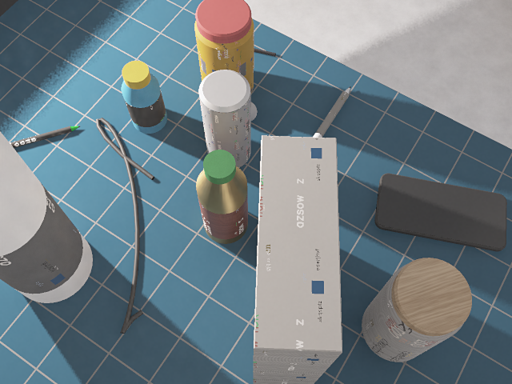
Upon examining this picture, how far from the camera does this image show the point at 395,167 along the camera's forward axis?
0.679 meters

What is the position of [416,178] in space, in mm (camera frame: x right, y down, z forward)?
(192, -16, 664)

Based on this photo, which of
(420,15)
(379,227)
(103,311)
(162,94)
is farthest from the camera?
(420,15)

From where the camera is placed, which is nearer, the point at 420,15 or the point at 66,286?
the point at 66,286

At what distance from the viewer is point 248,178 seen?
0.672 meters

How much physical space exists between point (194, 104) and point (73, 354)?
33.3 cm

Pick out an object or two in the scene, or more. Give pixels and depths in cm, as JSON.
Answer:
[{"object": "bottle", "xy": [143, 98], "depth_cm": 63.3}, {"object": "box", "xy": [297, 262], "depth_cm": 40.2}]

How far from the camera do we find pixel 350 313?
603 mm

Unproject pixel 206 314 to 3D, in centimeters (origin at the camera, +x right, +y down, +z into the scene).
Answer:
(-5.4, 13.2, 60.2)

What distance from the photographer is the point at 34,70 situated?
2.420 ft

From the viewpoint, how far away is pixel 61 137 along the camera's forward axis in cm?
69.5

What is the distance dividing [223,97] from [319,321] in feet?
0.877

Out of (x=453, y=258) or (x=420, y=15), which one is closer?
(x=453, y=258)

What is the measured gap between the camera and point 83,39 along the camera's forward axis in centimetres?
76.0

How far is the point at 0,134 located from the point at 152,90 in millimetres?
236

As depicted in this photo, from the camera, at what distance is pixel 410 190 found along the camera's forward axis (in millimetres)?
657

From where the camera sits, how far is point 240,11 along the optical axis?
0.608 meters

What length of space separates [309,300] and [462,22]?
1743 mm
